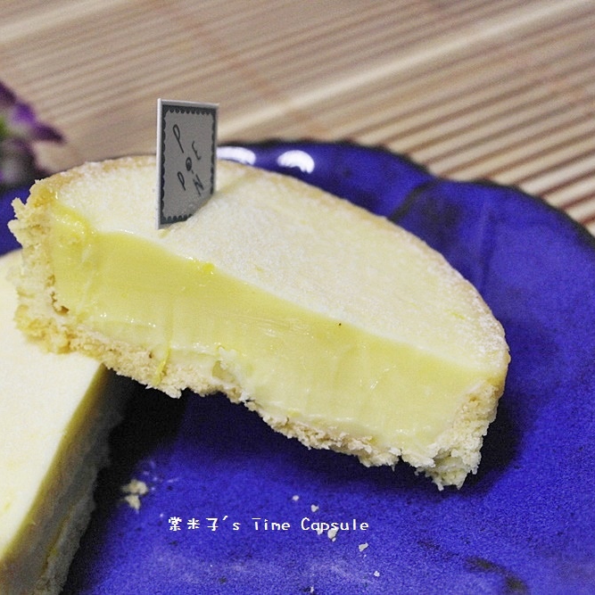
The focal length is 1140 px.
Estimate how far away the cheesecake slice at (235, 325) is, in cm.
19.1
